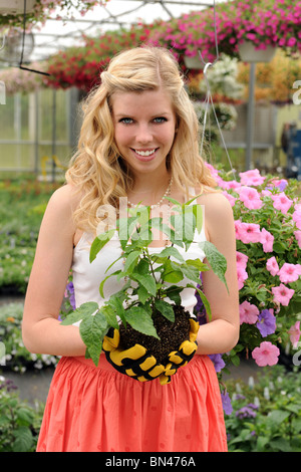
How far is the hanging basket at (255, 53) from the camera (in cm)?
415.6
